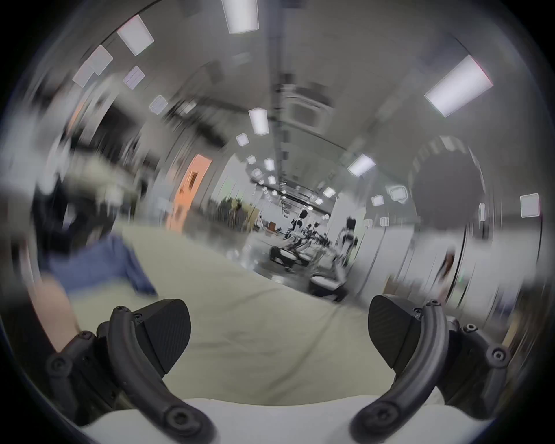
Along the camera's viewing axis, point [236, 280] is 102.5 centimetres out.
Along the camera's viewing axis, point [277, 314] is 72.4 centimetres out.
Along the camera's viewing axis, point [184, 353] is 29.0 centimetres out.
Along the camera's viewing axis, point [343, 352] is 49.6 centimetres out.
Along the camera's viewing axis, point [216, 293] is 71.8 centimetres out.
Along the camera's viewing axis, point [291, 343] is 50.6 centimetres out.
